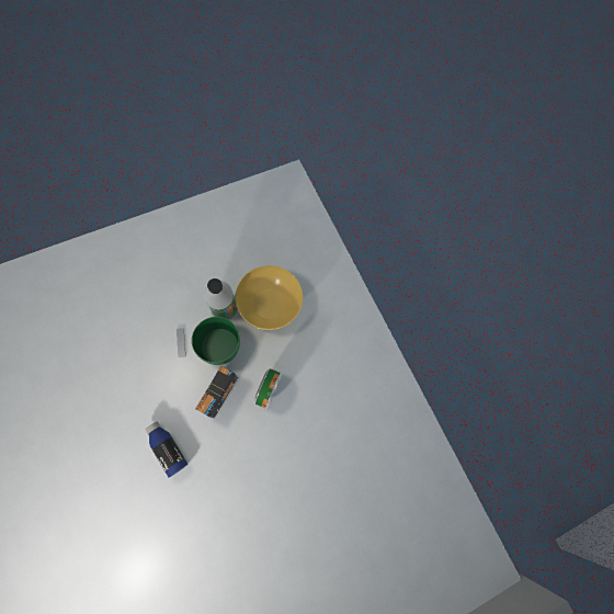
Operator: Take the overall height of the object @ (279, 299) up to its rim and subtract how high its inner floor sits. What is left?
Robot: ~6 cm
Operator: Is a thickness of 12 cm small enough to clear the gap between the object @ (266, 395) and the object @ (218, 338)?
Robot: no
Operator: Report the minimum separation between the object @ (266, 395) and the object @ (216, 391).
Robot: ~6 cm
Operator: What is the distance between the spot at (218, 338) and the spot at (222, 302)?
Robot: ~14 cm
